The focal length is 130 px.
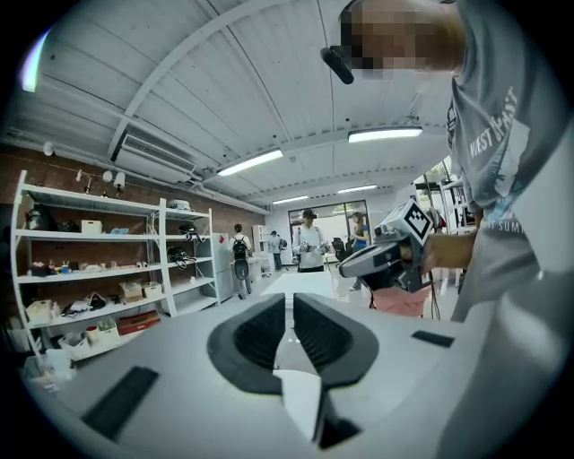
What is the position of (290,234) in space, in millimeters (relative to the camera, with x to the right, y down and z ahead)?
(81, 244, 4822)

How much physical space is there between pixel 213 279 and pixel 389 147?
437.2 cm

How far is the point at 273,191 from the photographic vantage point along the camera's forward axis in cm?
399.6

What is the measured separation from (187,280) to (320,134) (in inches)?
133.42

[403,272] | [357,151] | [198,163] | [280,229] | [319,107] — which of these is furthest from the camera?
[280,229]

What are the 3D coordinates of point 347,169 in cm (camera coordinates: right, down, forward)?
(155.0, -150.6, 319.4)

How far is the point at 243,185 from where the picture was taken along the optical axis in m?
3.394

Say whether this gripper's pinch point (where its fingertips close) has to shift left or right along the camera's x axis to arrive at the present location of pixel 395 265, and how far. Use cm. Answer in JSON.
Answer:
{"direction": "right", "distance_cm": 18.7}

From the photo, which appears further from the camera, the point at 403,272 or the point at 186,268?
the point at 186,268

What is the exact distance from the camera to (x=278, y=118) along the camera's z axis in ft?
4.924

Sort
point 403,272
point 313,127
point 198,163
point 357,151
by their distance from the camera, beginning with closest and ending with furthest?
point 403,272, point 313,127, point 198,163, point 357,151

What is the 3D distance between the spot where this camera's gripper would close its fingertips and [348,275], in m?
0.137

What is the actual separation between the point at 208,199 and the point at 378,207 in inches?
217.25

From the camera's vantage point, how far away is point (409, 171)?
302.3 cm

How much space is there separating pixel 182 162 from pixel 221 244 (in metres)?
1.674

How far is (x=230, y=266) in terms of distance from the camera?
277.4cm

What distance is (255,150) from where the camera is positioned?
209.7cm

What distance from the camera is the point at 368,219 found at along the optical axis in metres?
4.623

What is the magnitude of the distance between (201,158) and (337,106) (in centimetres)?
218.6

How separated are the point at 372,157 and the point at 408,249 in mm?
3386

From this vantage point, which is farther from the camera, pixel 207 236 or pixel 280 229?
pixel 280 229

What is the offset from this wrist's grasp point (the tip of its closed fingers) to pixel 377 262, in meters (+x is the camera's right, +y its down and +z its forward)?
(0.138, 0.003, 0.085)

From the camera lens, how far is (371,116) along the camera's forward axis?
144.0 centimetres

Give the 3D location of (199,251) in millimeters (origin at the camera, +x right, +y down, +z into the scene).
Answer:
(-1743, 472, 2375)

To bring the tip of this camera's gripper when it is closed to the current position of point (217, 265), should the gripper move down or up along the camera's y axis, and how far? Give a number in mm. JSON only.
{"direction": "down", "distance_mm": 697}

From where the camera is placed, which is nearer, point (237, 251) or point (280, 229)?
point (237, 251)

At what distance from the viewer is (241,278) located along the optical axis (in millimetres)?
2660
